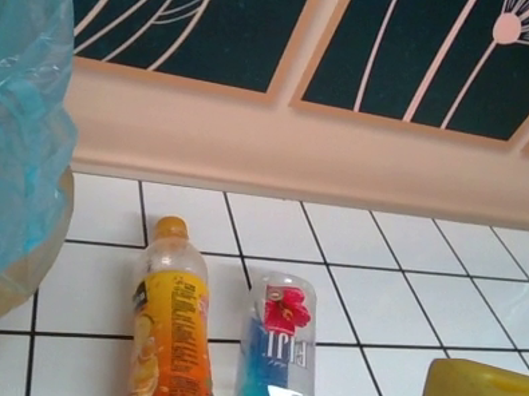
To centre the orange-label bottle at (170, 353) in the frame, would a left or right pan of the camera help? left
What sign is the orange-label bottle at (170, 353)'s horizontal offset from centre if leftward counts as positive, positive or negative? positive
